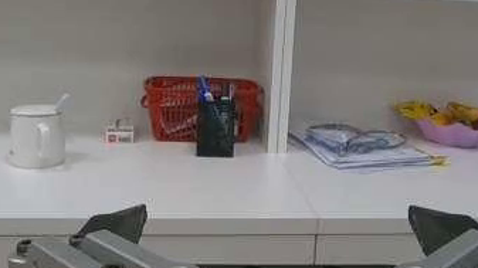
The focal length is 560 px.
(1) Say the depth of the white mug. [centimeters] Return JSON.
Solution: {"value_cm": 92.9}
(2) How wide is the dark pen holder from the gripper's point of view? [centimeters] Return JSON.
Solution: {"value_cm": 7.0}
(3) Give me the depth of the dark pen holder. [centimeters] Return JSON.
Solution: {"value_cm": 106.4}
(4) Quick check: width of the white mug? [centimeters] Return JSON.
Solution: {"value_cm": 8.6}
(5) Give me the longest visible dimension of the dark pen holder. [centimeters] Return JSON.
Solution: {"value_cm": 10.8}
(6) Using depth, how far is the dark pen holder at (216, 135) from the white mug at (39, 138)? [centimeters] Return JSON.
Solution: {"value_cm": 31.9}
